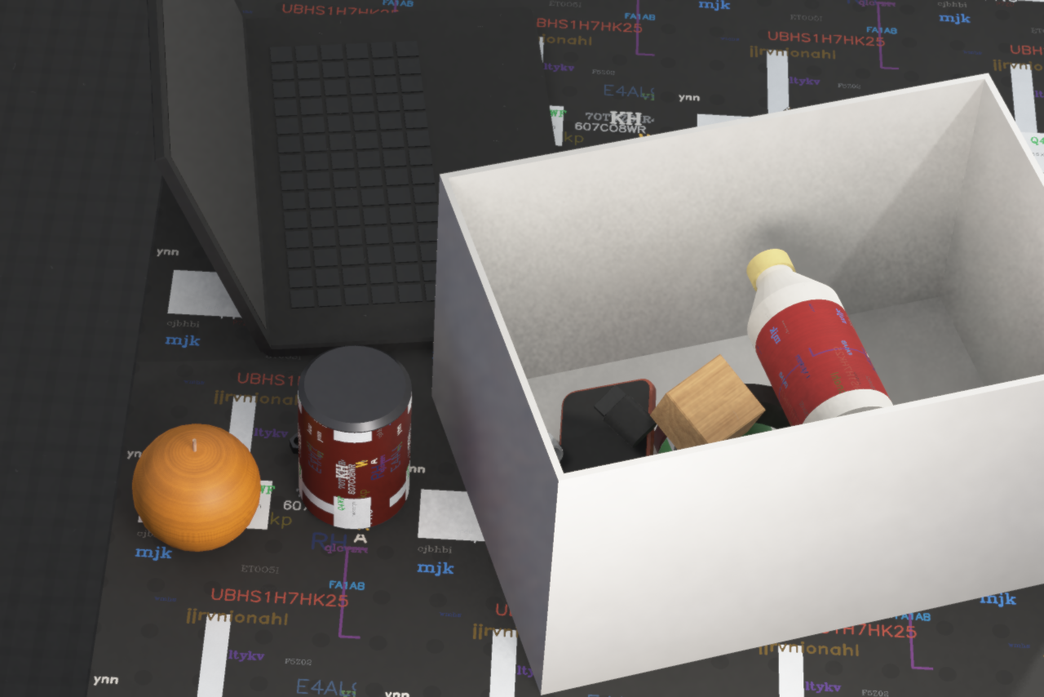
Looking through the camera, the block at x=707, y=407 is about 2.1 meters away.
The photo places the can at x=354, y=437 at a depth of 2.1 meters.
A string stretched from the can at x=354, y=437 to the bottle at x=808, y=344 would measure 0.3 meters.
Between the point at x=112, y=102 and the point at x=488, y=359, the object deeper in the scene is the point at x=112, y=102.
